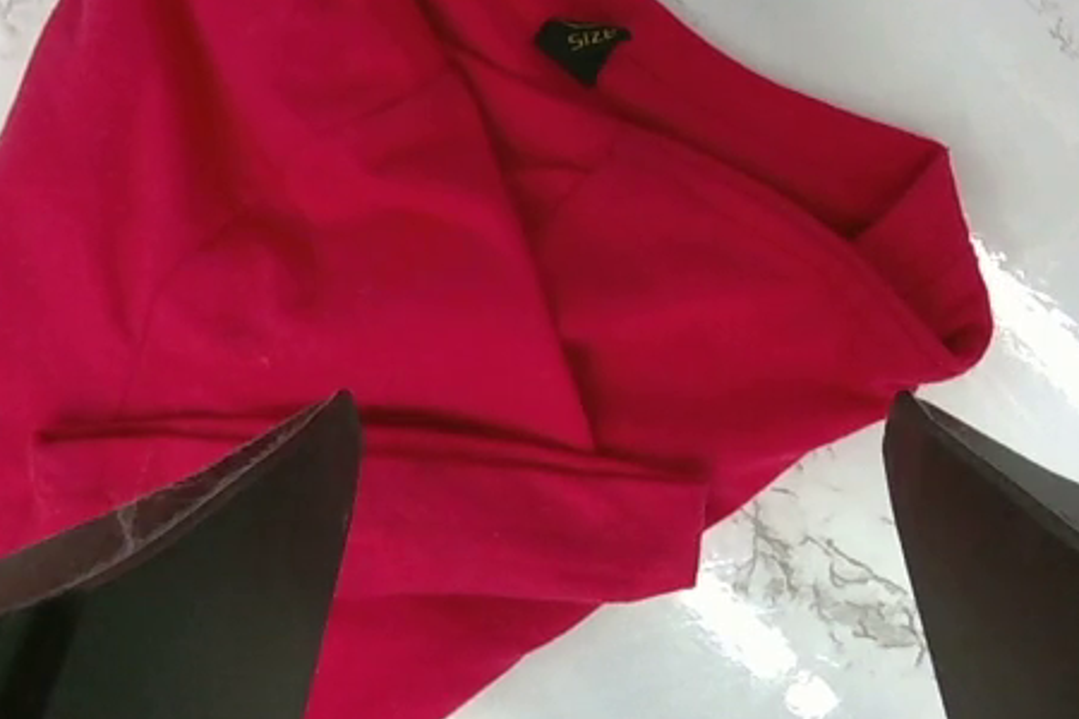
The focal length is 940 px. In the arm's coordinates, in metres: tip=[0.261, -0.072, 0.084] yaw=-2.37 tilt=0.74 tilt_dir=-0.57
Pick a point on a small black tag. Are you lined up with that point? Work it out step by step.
Small black tag: at (581, 49)
Where the gripper would land if lowered vertically: (677, 342)
Offset right in the picture ≈ -0.021 m
Offset up in the picture ≈ 0.065 m
Picture right, in the arm's axes = (cos(yaw), sin(yaw)) = (cos(-2.37), sin(-2.37)) = (-0.717, -0.697)
Picture up, in the arm's axes = (-sin(yaw), cos(yaw)) = (0.697, -0.717)
Move = offset right * picture right + offset up * picture up = -0.021 * (-0.717, -0.697) + 0.065 * (0.697, -0.717) = (0.060, -0.032) m
Target = tip + move = (0.261, -0.072) + (0.060, -0.032) = (0.321, -0.104) m
Length of the move = sqrt(0.060^2 + (-0.032)^2) = 0.068 m
Lined up (within 0.02 m)? 0.068 >= 0.02, so no
